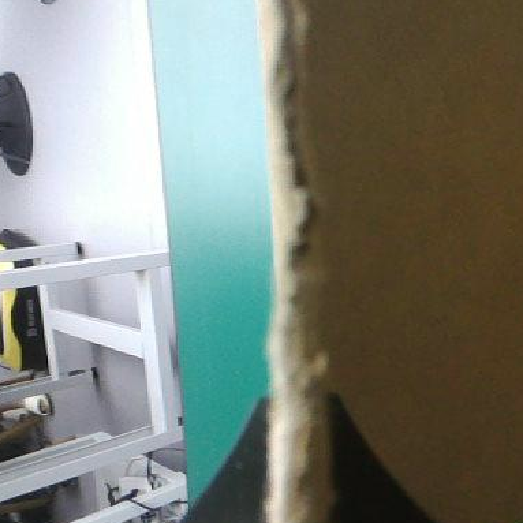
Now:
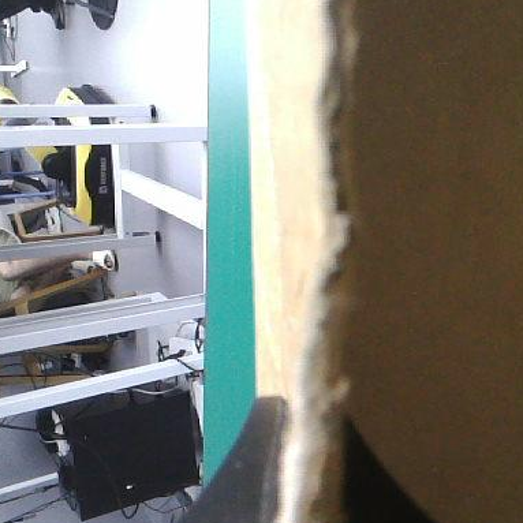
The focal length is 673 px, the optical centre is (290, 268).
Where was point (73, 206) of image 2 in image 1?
[0, 353]
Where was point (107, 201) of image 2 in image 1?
[37, 343]
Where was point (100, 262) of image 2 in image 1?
[33, 409]
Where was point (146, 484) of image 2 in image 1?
out of view
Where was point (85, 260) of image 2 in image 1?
[17, 408]
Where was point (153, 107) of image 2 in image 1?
[79, 244]
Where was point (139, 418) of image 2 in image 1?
out of view
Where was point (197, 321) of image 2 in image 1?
[147, 456]
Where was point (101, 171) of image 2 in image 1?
[29, 313]
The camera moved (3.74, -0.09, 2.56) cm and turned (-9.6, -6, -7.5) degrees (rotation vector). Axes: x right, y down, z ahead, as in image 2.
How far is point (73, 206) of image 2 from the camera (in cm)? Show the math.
Same point in image 1: (0, 353)
Lens distortion: small
Without the rotation = (0, 353) rotated by (9.6, 6, 7.5) degrees = (80, 206)
Disparity in x = 80 - 73 = 7 px, too small to triangulate
Estimated depth ≈ 372.7 cm
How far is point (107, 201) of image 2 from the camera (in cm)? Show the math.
Same point in image 1: (37, 343)
Lens distortion: small
Without the rotation = (37, 343) rotated by (9.6, 6, 7.5) degrees = (115, 201)
Disparity in x = 115 - 107 = 8 px, too small to triangulate
Estimated depth ≈ 362.2 cm
